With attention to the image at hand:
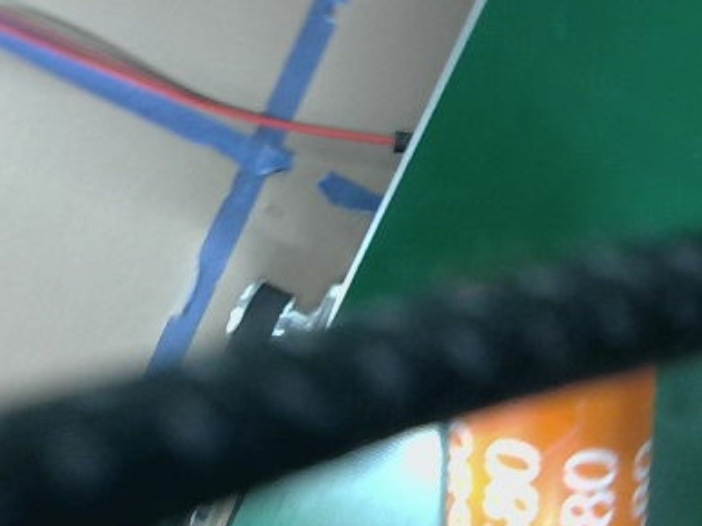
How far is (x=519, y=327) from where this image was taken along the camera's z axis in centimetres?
19.6

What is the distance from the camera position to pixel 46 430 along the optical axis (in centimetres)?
19.5

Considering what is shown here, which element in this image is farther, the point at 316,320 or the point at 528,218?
the point at 316,320

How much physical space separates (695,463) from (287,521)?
10.6cm

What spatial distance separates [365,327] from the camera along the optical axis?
0.210 metres

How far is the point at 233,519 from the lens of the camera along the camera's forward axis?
22.2 cm

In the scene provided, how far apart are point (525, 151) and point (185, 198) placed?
0.421 feet

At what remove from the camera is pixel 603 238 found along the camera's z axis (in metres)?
0.204

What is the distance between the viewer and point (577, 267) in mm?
203

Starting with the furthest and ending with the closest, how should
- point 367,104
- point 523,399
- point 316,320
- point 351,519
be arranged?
point 367,104
point 316,320
point 351,519
point 523,399

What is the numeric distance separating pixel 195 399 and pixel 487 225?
82 millimetres

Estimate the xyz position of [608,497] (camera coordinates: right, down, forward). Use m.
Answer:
(0.056, 0.051, 0.179)

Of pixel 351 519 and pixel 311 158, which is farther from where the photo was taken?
pixel 311 158

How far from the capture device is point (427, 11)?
273 mm

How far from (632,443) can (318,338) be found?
3.17 inches

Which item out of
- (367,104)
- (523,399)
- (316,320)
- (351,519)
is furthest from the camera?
(367,104)

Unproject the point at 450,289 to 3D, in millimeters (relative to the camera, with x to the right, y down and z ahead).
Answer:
(25, 7, 209)

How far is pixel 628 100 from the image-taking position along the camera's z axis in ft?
0.656

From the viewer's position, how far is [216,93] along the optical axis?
0.283 metres

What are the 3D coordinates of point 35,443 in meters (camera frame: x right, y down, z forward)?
(-0.069, 0.040, 0.191)

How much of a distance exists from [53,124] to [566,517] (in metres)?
0.209

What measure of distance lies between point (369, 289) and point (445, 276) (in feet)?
0.064

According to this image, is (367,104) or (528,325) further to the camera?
(367,104)
